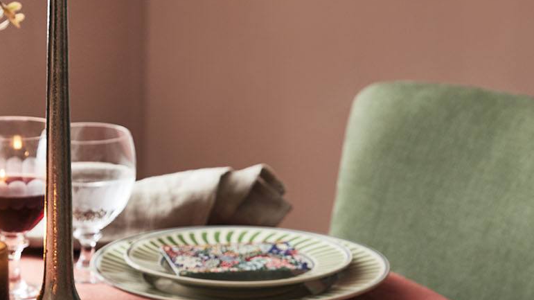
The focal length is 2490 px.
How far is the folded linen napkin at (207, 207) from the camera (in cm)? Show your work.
Opposite edges: (107, 227), (291, 209)
Actual size ≈ 17.5 cm
Apparent size = √((291 − 107)² + (227 − 209)²) = 185 px
Distance = focal length × actual size ÷ apparent size = 2490 × 17.5 ÷ 185 = 235.5 cm
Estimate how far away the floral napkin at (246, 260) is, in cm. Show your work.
Opposite edges: (164, 266), (309, 261)
Actual size ≈ 12.3 cm
Apparent size = √((309 − 164)² + (266 − 261)²) = 145 px
Distance = focal length × actual size ÷ apparent size = 2490 × 12.3 ÷ 145 = 211.2 cm
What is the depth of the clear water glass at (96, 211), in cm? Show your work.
Opposite edges: (96, 123), (96, 282)
Actual size ≈ 13.5 cm
Apparent size = 282 − 123 = 159 px
Distance = focal length × actual size ÷ apparent size = 2490 × 13.5 ÷ 159 = 211.4 cm
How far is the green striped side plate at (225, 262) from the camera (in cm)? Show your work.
Opposite edges: (125, 258), (352, 258)
Actual size ≈ 20.0 cm
Apparent size = 352 − 125 = 227 px
Distance = focal length × actual size ÷ apparent size = 2490 × 20.0 ÷ 227 = 219.4 cm
